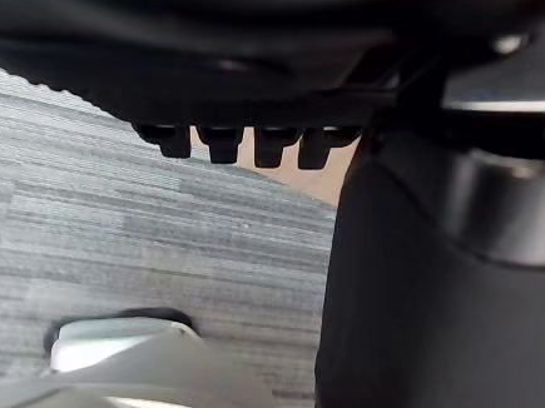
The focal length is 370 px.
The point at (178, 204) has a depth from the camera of 594 millimetres.
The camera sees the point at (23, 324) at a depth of 491 millimetres.
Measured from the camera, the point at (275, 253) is 628 millimetres away.
